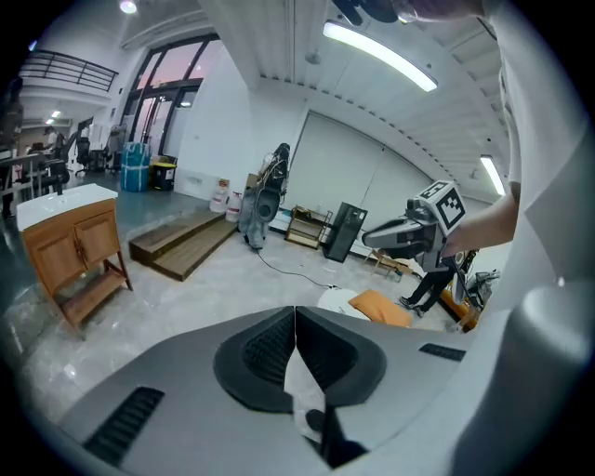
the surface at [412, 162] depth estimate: 241.7 cm
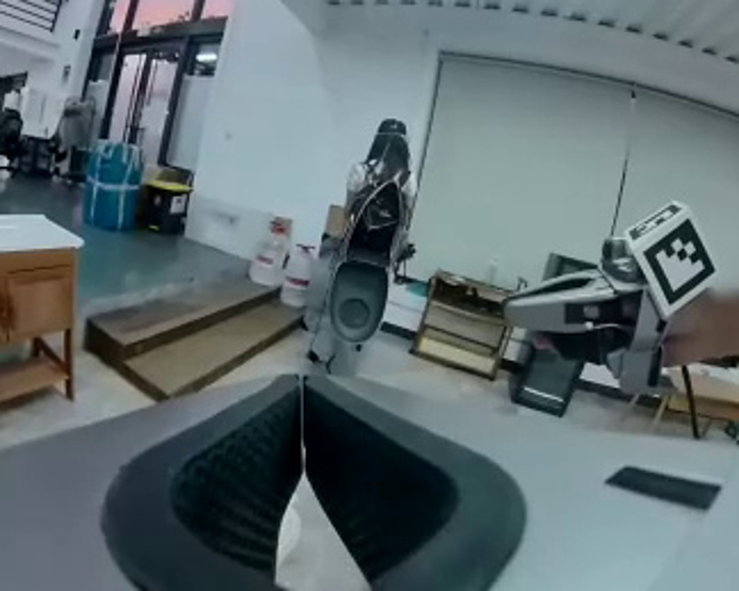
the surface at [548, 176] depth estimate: 272.9 cm
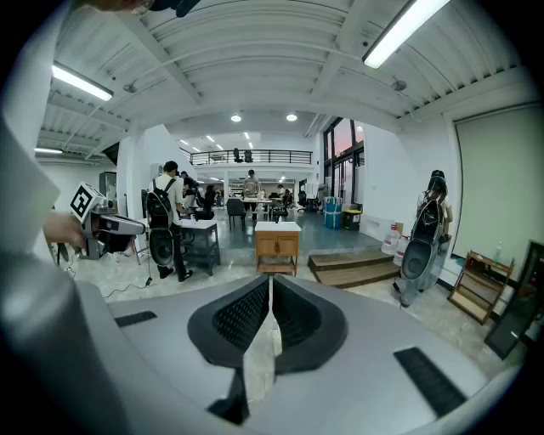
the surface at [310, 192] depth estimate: 745.6 cm
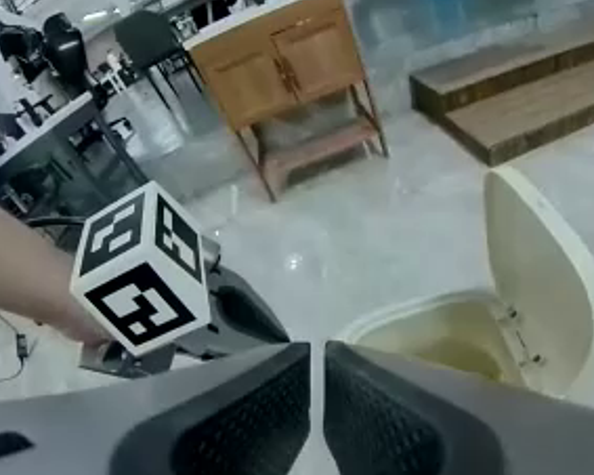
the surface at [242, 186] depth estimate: 167.0 cm
